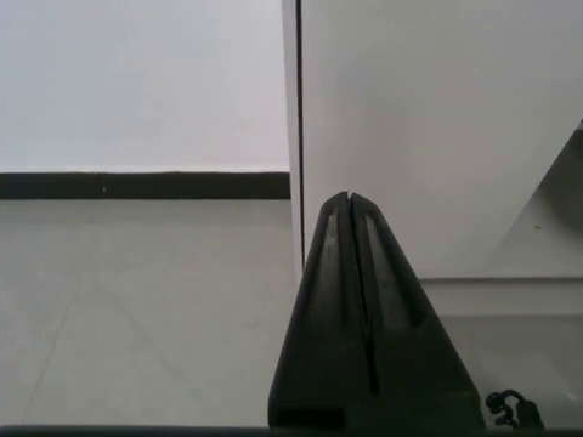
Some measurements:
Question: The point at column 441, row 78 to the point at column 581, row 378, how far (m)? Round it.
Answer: 0.60

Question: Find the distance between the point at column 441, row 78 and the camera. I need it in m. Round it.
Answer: 0.32

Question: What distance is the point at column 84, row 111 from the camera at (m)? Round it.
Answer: 0.69

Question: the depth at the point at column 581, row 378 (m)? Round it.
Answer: 0.62

